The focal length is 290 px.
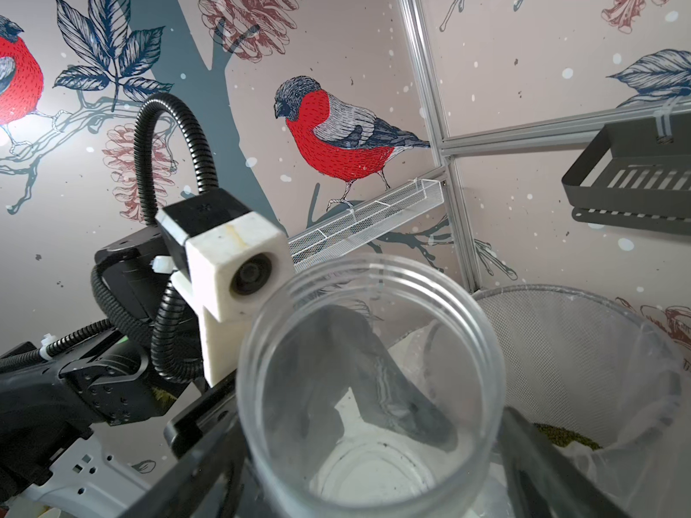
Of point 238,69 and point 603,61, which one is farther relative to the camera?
point 238,69

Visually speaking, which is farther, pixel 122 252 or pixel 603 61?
pixel 603 61

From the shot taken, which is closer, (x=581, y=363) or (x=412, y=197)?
(x=581, y=363)

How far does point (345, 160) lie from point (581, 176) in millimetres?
478

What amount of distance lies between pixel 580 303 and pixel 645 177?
184mm

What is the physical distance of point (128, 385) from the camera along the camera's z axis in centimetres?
22.7

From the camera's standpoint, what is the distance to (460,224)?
0.835m

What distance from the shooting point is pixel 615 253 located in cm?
49.8

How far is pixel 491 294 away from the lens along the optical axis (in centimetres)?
41.0

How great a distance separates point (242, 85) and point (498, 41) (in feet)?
1.670

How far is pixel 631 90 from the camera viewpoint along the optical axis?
1.266 feet

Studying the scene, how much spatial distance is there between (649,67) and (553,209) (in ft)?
0.860

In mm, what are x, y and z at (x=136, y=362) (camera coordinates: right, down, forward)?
(-155, 72, 233)

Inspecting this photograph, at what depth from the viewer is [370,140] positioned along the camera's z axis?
0.717 m

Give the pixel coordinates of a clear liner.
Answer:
[582,340]

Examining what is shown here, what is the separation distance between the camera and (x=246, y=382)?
0.292 feet

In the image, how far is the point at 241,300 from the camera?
0.397 ft

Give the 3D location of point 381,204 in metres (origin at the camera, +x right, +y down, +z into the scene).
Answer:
(0.093, -0.127, 0.720)
